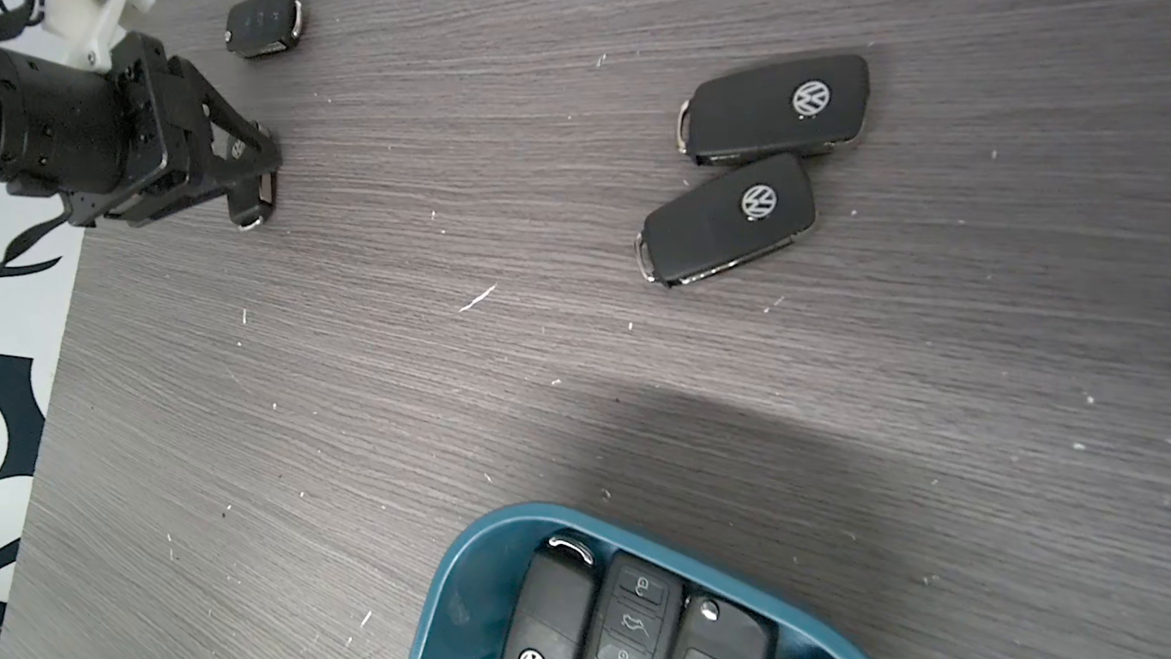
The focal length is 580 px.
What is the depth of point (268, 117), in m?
0.415
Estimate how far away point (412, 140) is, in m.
0.342
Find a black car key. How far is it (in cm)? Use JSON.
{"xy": [787, 105], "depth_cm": 22.4}
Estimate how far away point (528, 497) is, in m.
0.282
